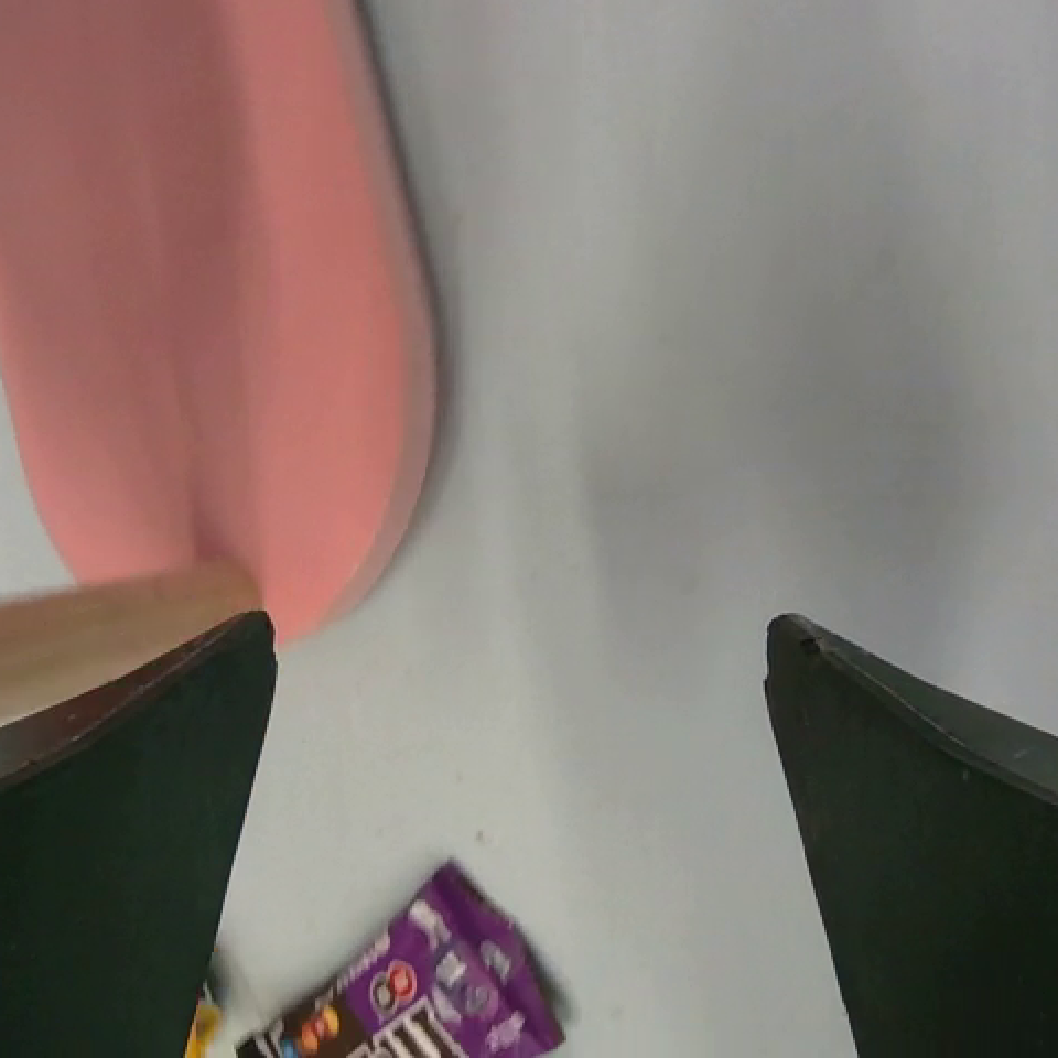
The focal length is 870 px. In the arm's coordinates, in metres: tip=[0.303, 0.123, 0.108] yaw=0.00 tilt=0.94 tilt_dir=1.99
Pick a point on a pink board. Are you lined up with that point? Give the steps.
Pink board: pixel (188, 221)
Where the gripper would land if lowered straight down: (689, 579)
Offset right in the picture: about -0.146 m
Offset up in the picture: about 0.107 m
Picture right, in the arm's axes = (cos(yaw), sin(yaw)) = (cos(0.00), sin(0.00)) = (1.000, 0.000)
Picture up, in the arm's axes = (-sin(yaw), cos(yaw)) = (0.000, 1.000)
Move = offset right * picture right + offset up * picture up = -0.146 * (1.000, 0.000) + 0.107 * (0.000, 1.000) = (-0.146, 0.107) m
New position = tip + move = (0.303, 0.123) + (-0.146, 0.107) = (0.157, 0.230) m
Length of the move = sqrt((-0.146)^2 + 0.107^2) = 0.181 m
Lined up (within 0.02 m)? 0.181 >= 0.02, so no
